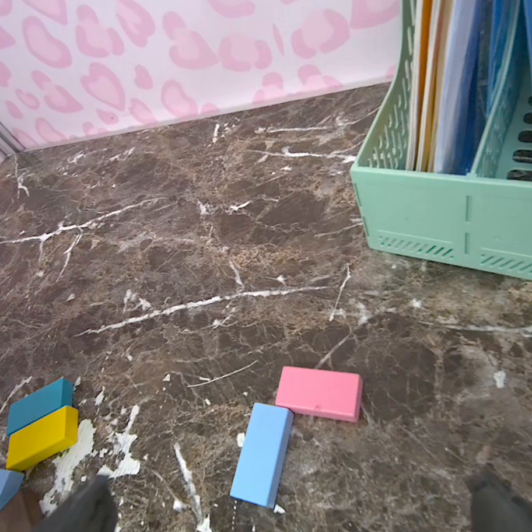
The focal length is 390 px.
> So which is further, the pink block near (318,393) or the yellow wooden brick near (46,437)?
The yellow wooden brick
